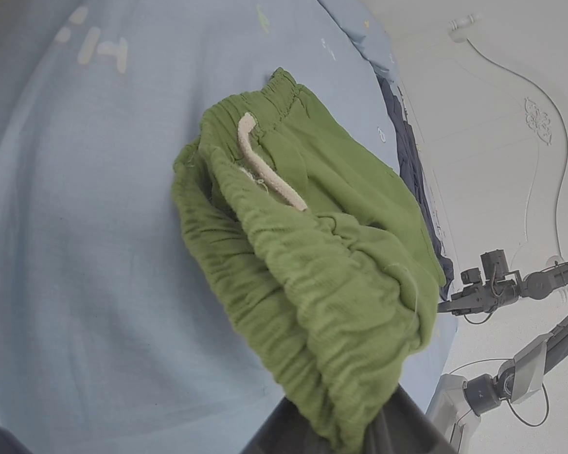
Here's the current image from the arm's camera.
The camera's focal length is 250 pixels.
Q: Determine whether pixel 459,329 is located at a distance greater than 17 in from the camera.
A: Yes
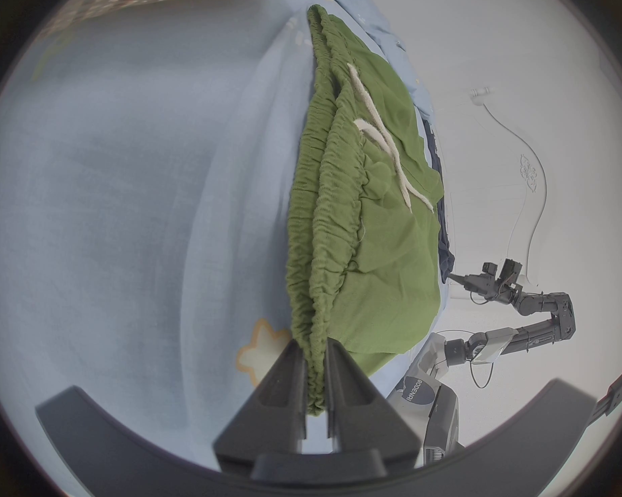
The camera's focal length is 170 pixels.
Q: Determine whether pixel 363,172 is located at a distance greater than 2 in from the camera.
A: Yes
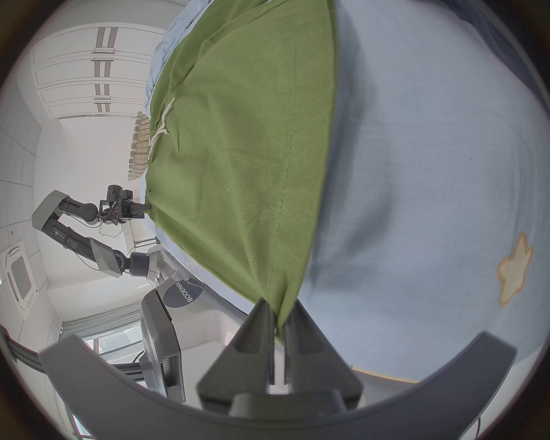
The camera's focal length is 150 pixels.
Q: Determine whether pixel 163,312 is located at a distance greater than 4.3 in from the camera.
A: Yes
